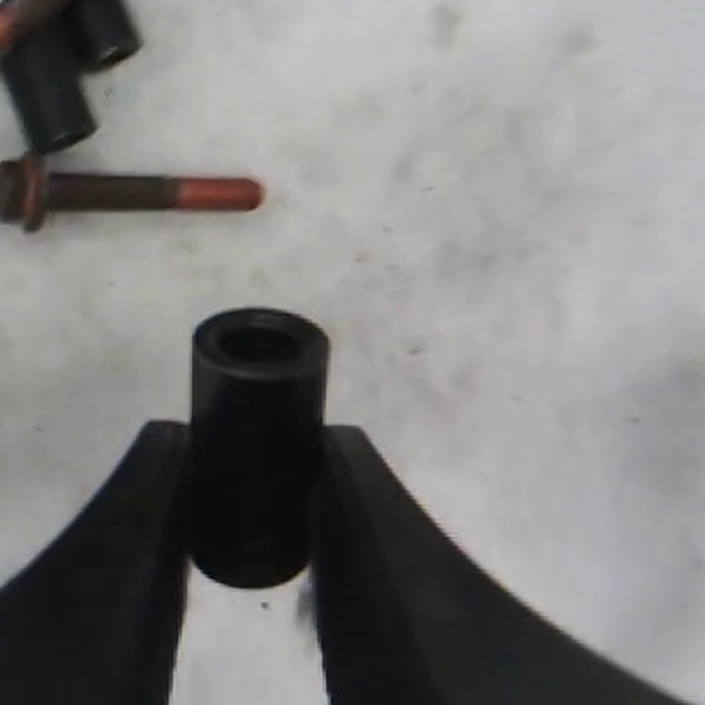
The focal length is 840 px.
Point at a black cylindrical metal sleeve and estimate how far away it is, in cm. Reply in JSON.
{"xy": [253, 383], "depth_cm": 10.1}
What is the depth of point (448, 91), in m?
0.265
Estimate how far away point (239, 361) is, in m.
0.105
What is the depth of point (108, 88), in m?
0.221
